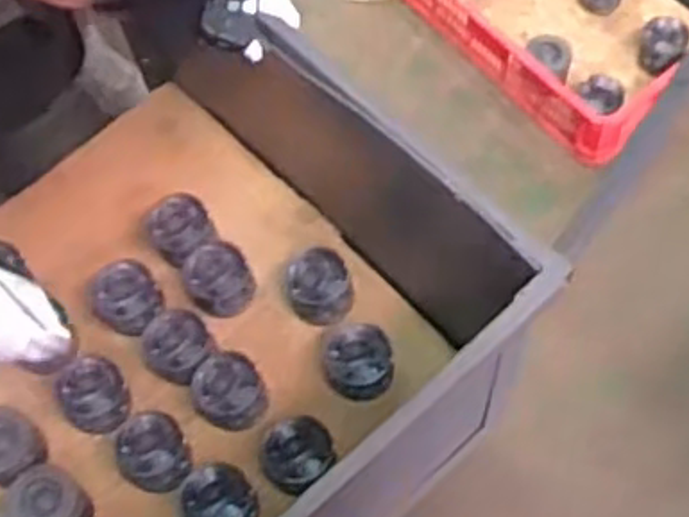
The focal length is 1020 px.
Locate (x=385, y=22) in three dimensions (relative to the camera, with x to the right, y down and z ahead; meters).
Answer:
(0.087, -0.485, 2.104)

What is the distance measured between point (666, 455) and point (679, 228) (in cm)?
39.8

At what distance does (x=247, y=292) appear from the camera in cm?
141.8

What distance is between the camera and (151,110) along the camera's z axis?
5.205 feet

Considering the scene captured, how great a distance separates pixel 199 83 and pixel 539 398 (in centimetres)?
71.2

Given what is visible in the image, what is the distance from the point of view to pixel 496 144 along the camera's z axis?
6.081ft

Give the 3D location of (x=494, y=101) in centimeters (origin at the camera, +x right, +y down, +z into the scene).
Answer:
(29.2, -30.4, 196.3)

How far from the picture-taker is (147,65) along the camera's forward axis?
5.382 ft

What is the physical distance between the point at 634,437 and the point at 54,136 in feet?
3.61

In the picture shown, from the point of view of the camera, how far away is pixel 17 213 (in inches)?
60.95

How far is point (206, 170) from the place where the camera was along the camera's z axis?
5.042 ft

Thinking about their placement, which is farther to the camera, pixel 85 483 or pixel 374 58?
pixel 374 58

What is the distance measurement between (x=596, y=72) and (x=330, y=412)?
2.973 ft

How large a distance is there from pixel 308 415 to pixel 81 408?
0.29 m

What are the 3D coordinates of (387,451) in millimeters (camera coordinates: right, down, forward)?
(42, 187, 981)

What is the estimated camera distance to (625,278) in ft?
5.26

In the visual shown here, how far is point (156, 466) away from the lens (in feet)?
4.16

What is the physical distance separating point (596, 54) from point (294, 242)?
78.7 cm

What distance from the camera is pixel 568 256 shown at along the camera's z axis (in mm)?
1054
